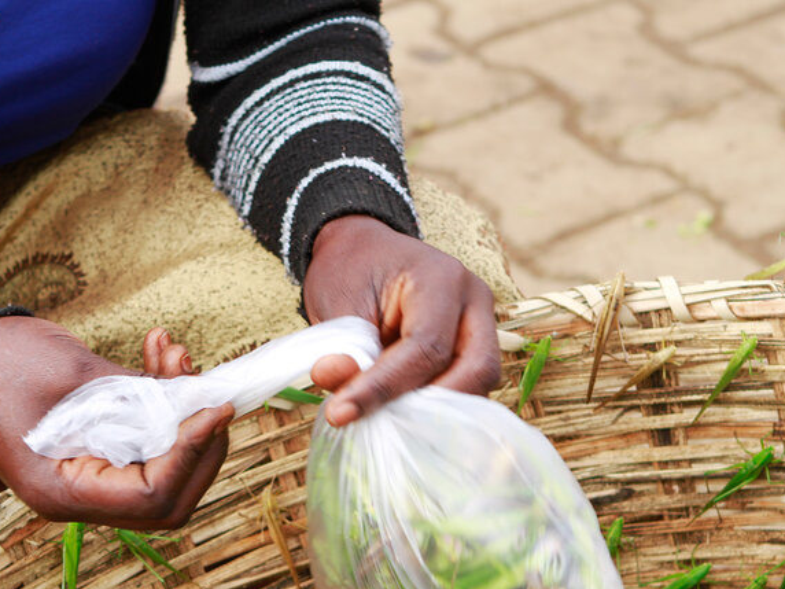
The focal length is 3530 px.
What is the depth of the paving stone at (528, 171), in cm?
265.3
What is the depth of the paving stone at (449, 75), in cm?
288.8
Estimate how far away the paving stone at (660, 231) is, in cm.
248.0
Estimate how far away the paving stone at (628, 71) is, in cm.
284.8
